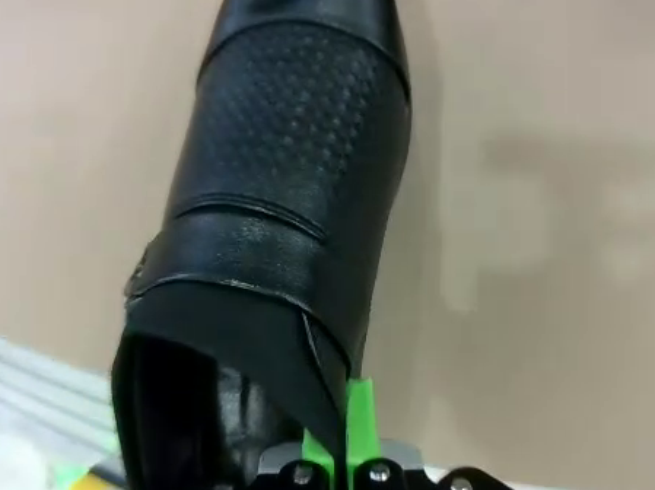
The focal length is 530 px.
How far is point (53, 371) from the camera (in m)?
0.52
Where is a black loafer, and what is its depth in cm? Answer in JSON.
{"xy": [251, 289], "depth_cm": 11.8}
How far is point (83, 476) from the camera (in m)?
0.49
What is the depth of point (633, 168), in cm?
20.8
